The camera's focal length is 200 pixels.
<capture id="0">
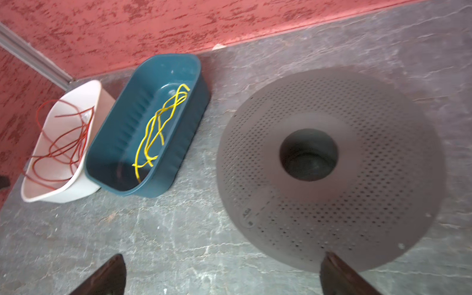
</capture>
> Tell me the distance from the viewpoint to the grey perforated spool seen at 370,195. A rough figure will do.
about 176 millimetres
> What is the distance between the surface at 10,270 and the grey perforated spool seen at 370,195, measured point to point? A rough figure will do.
about 627 millimetres
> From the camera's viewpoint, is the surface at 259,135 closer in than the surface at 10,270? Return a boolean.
true
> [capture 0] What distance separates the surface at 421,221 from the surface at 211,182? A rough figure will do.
about 228 millimetres
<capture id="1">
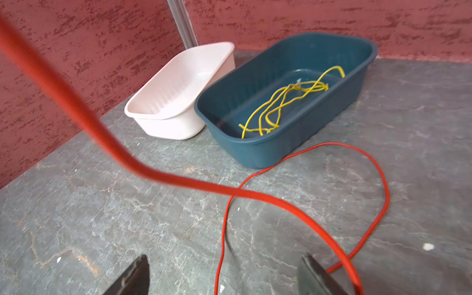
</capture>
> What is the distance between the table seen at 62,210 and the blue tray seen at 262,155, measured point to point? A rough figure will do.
about 356 millimetres
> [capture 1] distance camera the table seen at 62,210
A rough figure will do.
about 322 millimetres
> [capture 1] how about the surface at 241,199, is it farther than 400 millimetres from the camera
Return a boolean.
false
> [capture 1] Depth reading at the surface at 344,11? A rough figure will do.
about 387 millimetres
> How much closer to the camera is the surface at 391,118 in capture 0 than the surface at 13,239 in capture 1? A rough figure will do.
107 millimetres
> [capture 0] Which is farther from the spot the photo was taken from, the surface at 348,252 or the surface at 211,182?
the surface at 211,182
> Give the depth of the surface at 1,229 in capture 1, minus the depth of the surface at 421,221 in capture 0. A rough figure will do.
169 millimetres
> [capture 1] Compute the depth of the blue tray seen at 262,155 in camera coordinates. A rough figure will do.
about 242 millimetres
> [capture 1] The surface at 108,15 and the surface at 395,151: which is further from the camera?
the surface at 108,15
